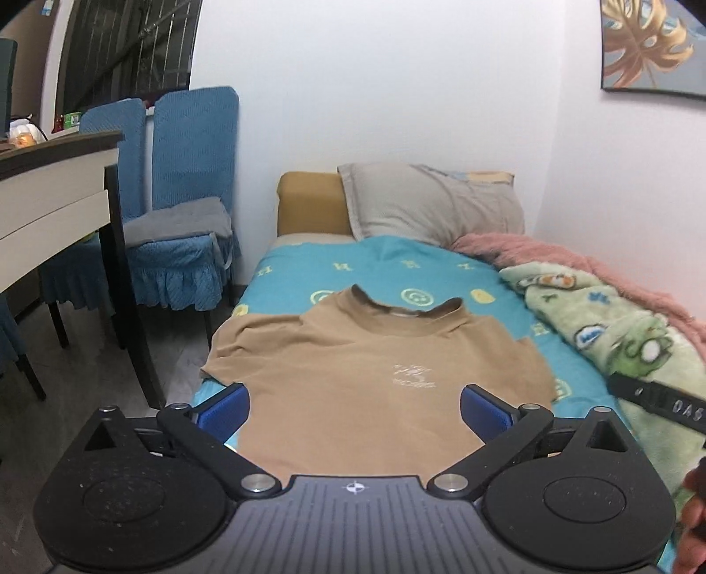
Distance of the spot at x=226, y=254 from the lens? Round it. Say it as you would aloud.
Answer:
Ninety-nine centimetres.
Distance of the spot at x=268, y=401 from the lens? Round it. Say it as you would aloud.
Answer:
Forty-one centimetres.
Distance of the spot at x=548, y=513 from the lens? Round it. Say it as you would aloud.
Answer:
Four centimetres.
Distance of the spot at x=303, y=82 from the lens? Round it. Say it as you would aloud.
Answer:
One hundred centimetres.
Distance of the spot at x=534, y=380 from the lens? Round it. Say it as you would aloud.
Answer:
Forty-nine centimetres.
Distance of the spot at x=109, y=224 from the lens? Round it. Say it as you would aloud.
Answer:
Fifty-four centimetres.
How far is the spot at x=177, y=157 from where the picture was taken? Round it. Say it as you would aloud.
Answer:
One hundred four centimetres.
